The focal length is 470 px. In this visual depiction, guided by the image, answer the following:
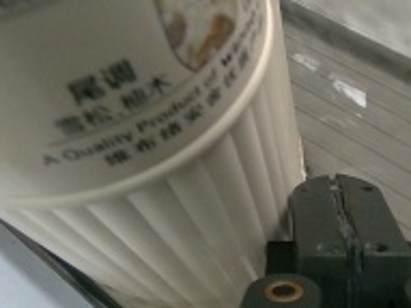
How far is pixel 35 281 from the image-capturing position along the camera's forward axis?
18.4 cm

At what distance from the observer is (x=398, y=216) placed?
0.161 m

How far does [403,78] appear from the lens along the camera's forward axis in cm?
19.2

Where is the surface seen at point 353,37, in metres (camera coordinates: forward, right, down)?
(0.209, 0.068, -0.053)

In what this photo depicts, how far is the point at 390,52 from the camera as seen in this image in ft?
0.656

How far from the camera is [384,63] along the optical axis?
0.198m

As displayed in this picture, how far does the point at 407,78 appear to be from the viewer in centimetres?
19.1

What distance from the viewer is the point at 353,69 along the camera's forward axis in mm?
200

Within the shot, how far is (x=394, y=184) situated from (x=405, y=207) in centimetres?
1.0

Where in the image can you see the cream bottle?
(85,67)

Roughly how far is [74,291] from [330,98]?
126 mm

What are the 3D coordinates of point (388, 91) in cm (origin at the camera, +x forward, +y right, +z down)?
(19.1, 7.7, -2.7)

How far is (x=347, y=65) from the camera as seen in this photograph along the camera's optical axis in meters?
0.202
